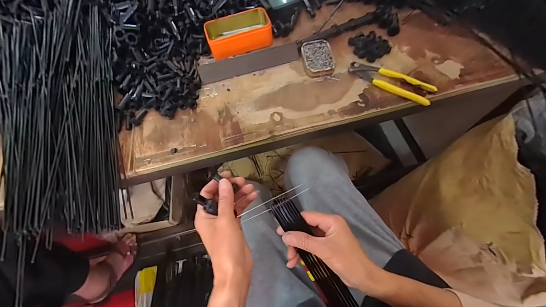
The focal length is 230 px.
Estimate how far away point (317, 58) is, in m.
0.48
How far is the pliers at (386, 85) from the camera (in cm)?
45.7
